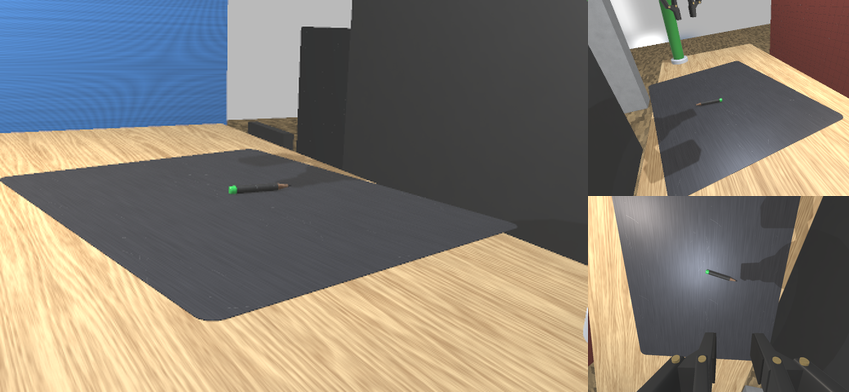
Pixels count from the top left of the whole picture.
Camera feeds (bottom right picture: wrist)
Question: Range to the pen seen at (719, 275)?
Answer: 32.0 cm or so.

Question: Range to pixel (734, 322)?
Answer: 37.3 cm or so.

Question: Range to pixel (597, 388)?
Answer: 47.8 cm or so.

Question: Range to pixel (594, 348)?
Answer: 41.8 cm or so.

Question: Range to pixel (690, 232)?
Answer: 30.0 cm or so.

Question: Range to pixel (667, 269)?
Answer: 32.9 cm or so.

